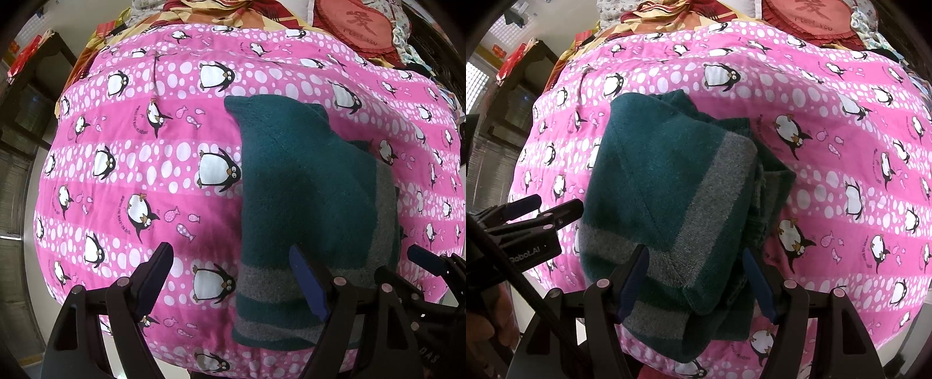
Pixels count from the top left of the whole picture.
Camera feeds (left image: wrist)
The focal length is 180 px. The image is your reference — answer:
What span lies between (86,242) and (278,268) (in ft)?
0.889

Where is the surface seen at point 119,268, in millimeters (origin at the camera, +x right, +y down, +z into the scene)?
(-151, 97, 192)

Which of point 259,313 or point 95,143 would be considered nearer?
point 259,313

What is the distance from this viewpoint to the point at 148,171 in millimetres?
211

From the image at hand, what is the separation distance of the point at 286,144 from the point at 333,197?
6.5cm

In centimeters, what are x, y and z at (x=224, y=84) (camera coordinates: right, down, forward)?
(-0.9, -14.9, 20.7)

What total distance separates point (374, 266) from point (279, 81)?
9.81 inches

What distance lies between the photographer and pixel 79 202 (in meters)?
0.216

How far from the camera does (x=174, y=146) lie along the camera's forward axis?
212 millimetres

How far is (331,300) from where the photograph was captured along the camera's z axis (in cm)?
6.1

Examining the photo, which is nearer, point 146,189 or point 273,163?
point 273,163

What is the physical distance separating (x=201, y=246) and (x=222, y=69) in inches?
9.16

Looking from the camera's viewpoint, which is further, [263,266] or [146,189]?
[146,189]

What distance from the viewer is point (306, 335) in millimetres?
115

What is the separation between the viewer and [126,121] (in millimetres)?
223

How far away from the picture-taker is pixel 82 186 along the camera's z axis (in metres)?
0.219

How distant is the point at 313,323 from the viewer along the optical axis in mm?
115
